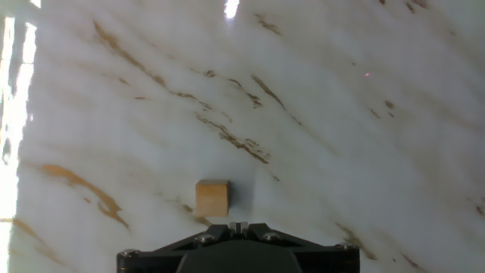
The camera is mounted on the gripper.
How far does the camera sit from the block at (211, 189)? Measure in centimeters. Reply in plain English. From the viewpoint of this photo, the block at (211, 189) is 31.8 cm away.
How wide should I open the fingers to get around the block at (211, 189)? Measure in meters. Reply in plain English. Edge to edge, the block at (211, 189) spans 0.030 m.
